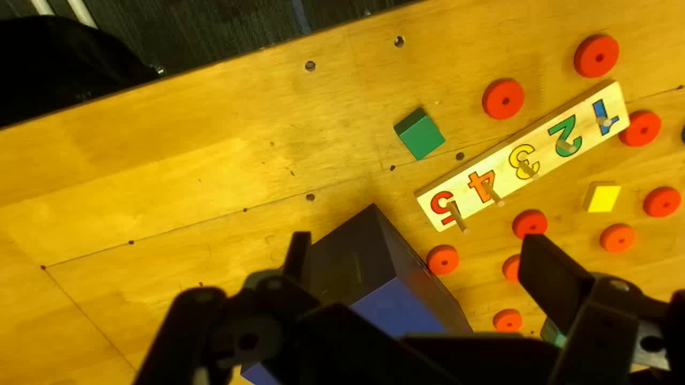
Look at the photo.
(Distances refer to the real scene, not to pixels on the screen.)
[request] I'd like to know the distance between point (125, 44) and point (148, 165). Round it.
[reply] 95 cm.
[request] Give the pixel coordinates of a yellow block.
[reply] (604, 198)
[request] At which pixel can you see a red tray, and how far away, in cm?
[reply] Red tray not found.
